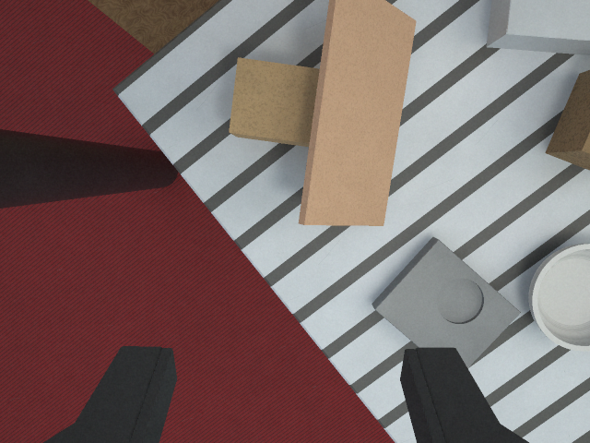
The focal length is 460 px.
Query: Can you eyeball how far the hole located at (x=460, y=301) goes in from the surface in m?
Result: 0.004
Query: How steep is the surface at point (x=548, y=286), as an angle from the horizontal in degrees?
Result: 0
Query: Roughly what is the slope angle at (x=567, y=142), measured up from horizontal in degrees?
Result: 90
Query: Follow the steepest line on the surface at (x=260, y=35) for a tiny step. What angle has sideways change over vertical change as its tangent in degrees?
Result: 90
